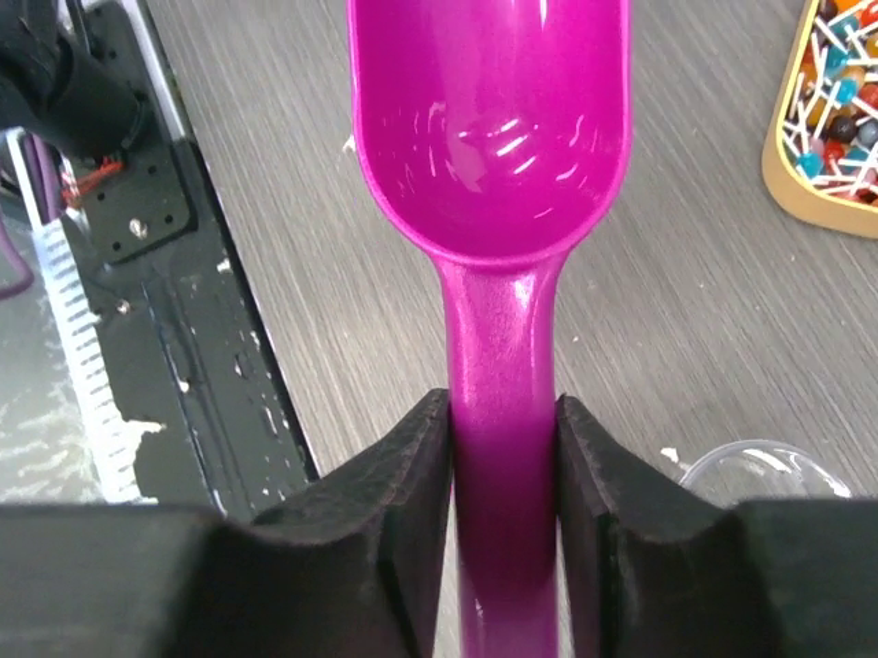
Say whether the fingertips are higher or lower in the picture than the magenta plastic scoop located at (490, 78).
lower
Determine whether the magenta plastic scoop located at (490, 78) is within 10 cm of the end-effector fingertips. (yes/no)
yes
